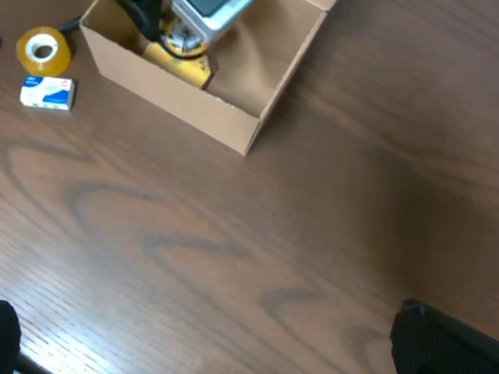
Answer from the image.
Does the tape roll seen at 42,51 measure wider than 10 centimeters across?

Nope

